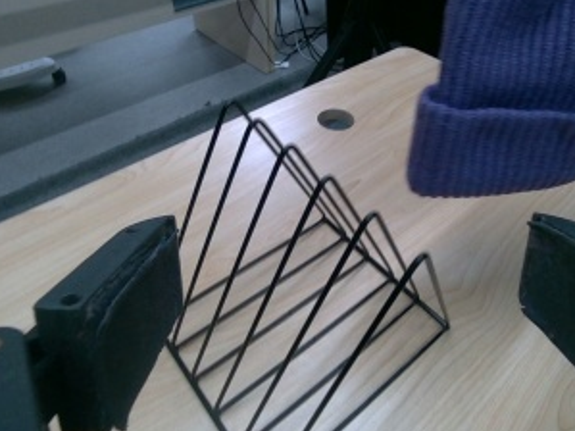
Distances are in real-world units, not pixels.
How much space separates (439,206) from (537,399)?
20.4 centimetres

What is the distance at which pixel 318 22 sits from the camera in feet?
6.620

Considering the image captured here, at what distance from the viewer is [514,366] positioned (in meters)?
0.323

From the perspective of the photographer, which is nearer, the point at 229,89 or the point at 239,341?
the point at 239,341

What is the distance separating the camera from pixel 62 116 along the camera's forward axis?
5.032ft

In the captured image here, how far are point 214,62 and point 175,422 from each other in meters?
1.734

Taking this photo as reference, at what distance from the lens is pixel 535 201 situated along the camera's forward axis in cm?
44.8

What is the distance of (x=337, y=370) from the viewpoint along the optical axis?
32.4 cm

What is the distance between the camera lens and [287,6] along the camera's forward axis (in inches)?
82.64

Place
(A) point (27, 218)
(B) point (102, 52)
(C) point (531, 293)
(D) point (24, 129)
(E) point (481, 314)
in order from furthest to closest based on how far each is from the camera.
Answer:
(B) point (102, 52) → (D) point (24, 129) → (A) point (27, 218) → (E) point (481, 314) → (C) point (531, 293)

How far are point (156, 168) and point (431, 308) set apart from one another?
331 mm

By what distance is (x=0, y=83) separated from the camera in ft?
5.018

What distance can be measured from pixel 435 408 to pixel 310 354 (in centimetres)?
10.1

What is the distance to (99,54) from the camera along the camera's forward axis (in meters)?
1.849

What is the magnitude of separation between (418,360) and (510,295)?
4.43 inches

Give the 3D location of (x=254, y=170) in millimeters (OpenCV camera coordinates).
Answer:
(-37, -52, 483)

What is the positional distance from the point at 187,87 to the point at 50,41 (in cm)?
54.4

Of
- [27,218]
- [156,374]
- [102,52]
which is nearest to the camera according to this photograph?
[156,374]

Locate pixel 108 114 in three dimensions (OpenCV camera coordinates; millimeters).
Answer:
(-648, -367, 1540)

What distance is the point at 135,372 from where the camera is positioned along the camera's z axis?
3.06 inches

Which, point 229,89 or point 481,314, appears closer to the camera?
point 481,314

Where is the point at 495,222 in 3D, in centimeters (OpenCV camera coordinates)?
(21.8, 0.7, 42.6)
